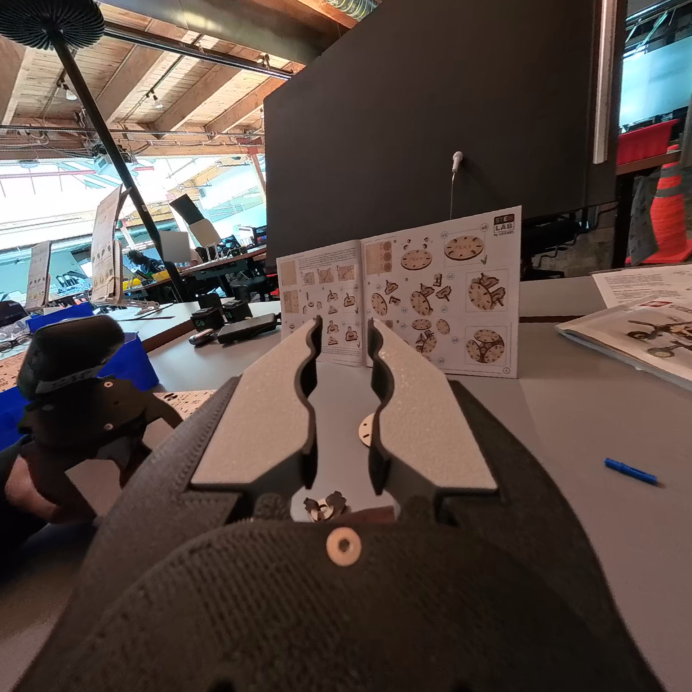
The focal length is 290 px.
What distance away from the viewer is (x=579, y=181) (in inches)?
10.31

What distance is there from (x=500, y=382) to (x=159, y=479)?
310mm

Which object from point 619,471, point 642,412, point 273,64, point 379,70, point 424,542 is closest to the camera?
point 424,542

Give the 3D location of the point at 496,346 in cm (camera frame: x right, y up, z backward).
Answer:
(15.8, 0.0, -30.4)

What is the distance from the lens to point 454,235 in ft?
1.027

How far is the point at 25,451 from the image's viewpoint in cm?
20.1

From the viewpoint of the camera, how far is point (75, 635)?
0.043 m

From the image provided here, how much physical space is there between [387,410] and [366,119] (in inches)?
17.13

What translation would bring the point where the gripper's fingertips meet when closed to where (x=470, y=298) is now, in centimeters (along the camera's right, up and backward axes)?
(13.4, 3.6, -16.0)

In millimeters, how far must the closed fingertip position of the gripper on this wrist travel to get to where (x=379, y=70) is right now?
395

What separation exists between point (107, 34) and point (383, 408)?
465.1 cm

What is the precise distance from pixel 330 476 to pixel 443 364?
0.586 ft

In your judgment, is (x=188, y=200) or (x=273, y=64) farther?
(x=273, y=64)

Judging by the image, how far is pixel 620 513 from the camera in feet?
0.557

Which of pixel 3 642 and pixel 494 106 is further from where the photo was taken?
pixel 494 106

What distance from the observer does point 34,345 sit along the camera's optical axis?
7.14 inches

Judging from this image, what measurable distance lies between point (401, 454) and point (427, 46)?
0.450 metres

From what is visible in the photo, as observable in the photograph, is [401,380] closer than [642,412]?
Yes

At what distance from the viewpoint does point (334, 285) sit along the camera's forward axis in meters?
0.416

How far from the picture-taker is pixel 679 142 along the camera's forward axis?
398.2 centimetres

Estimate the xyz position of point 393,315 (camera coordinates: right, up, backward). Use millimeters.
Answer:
(59, 38, -364)

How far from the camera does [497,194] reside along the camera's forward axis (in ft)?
0.983

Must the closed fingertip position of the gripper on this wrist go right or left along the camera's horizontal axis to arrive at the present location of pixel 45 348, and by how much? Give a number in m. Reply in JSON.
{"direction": "left", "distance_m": 0.184}

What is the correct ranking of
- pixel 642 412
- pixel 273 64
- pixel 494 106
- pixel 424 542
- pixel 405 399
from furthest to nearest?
pixel 273 64
pixel 494 106
pixel 642 412
pixel 405 399
pixel 424 542

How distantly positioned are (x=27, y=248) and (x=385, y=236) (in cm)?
692.3

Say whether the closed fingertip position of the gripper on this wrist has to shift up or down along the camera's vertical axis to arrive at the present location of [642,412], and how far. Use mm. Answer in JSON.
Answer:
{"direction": "down", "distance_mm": 66}

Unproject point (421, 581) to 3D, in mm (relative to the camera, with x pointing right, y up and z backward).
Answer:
(12, -37, -46)
